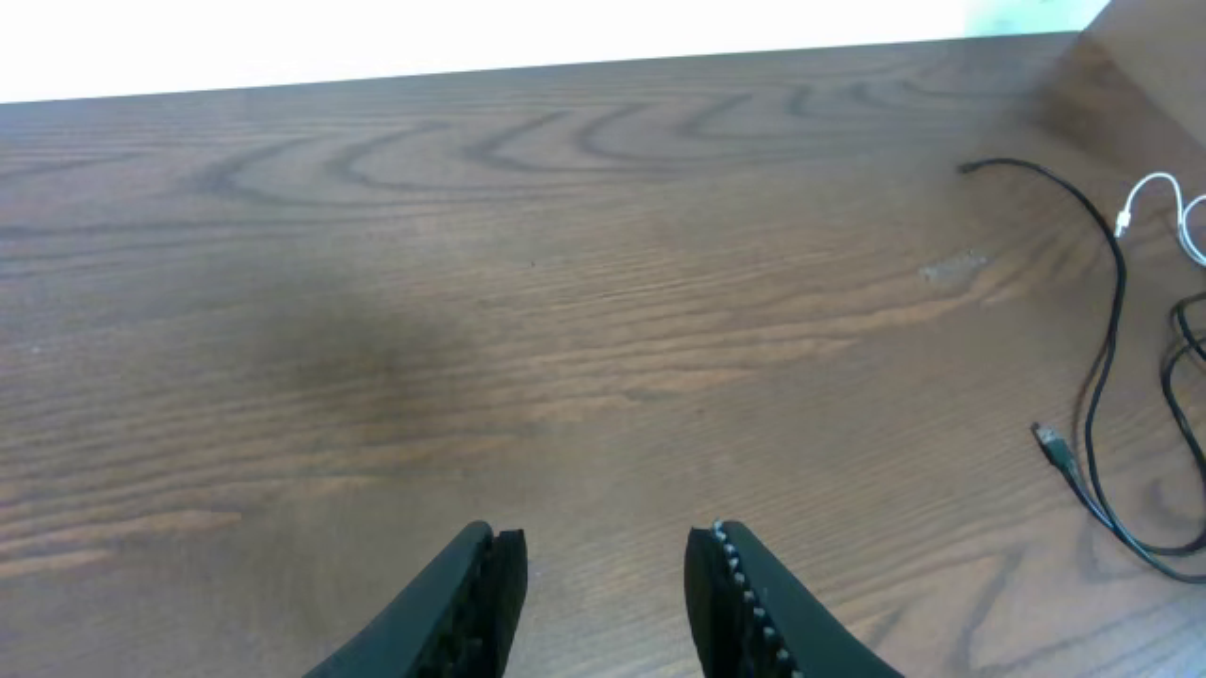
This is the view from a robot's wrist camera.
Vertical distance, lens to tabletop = 15.0 inches.
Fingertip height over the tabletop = 11.1 inches.
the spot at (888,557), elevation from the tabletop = 0.0 inches.
